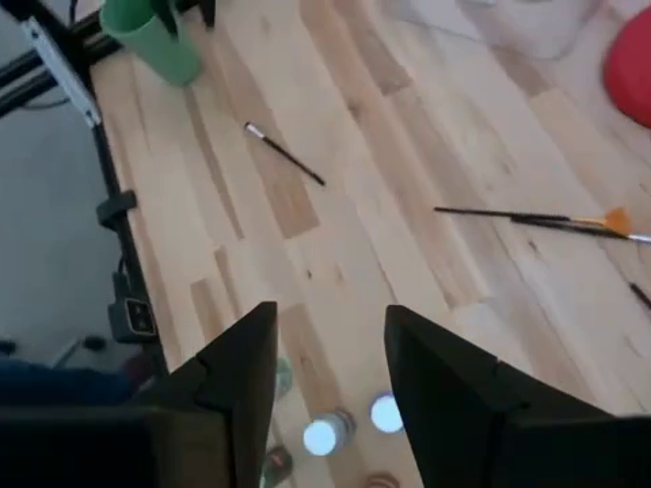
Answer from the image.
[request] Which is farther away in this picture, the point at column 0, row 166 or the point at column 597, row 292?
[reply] Farther: the point at column 0, row 166
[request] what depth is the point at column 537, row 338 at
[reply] Its depth is about 43.9 centimeters.
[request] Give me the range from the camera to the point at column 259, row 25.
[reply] 61.3 centimeters.
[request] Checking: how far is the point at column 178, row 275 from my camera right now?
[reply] Estimated at 53.4 centimeters.
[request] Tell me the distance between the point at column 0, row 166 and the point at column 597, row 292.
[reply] approx 214.5 centimeters
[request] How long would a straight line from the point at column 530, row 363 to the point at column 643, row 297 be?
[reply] 11.9 centimeters
